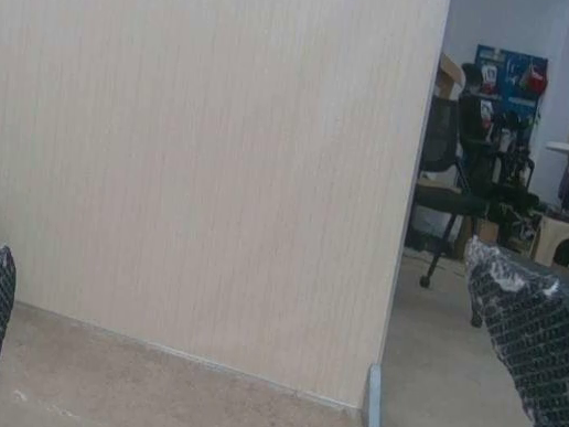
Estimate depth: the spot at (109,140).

Approx. 1.30 metres

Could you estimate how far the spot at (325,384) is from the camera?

Approx. 1.36 metres

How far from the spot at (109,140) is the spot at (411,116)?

Approx. 0.71 metres

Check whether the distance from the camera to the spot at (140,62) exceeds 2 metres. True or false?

False

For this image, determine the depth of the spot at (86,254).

Approx. 1.36 metres

